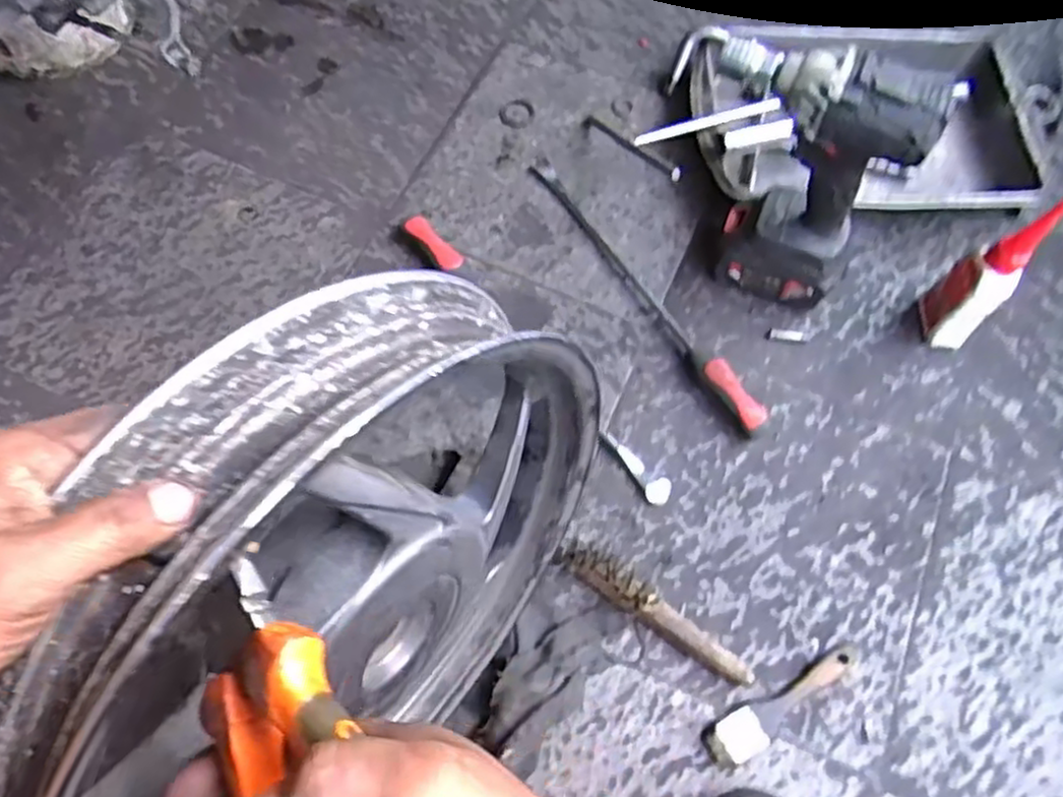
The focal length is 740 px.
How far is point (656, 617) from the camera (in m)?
0.59
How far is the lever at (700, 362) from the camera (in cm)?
73.1
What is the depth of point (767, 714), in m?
0.58
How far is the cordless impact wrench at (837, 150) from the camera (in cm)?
65.1
